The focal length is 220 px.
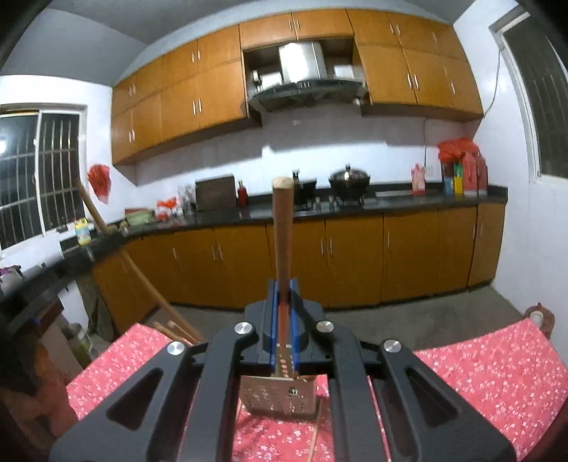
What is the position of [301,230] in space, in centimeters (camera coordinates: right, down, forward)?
(11.9, -1.2, 138.6)

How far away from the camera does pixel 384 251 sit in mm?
1334

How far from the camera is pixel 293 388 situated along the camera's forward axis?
0.243 metres

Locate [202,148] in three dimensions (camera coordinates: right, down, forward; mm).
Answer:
(-804, -825, 1951)

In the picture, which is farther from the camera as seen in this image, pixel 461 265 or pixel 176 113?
pixel 176 113

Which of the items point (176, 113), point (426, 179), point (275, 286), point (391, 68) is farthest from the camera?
point (426, 179)

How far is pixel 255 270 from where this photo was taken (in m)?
1.519

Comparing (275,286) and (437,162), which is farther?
(437,162)

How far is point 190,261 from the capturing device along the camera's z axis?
159.9 cm

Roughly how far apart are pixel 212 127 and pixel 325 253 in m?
1.305

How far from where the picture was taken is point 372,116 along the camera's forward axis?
1.612 m

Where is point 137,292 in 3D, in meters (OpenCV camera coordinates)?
(-1.247, 0.517, 1.521)

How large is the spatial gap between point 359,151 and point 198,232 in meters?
1.471

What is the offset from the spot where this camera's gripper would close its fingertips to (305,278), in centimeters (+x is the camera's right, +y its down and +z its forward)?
(15.2, 28.1, 135.1)

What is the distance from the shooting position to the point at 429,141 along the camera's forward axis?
155.9 centimetres

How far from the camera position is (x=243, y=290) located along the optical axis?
1591 mm

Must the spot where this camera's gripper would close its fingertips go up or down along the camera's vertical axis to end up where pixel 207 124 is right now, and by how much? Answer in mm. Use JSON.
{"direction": "up", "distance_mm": 881}

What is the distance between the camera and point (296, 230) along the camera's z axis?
1.396 m

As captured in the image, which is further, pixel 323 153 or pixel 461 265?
pixel 323 153

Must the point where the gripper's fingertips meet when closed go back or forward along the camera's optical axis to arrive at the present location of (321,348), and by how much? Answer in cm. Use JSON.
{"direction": "back", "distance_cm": 5.9}

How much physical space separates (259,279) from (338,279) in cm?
55.6

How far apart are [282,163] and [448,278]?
169.3 cm

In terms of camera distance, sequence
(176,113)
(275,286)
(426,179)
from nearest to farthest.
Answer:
(275,286) → (176,113) → (426,179)

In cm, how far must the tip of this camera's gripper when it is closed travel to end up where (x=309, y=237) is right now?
127.3

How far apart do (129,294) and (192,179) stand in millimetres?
1267

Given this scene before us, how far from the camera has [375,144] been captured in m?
1.676

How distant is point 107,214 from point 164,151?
91.9cm
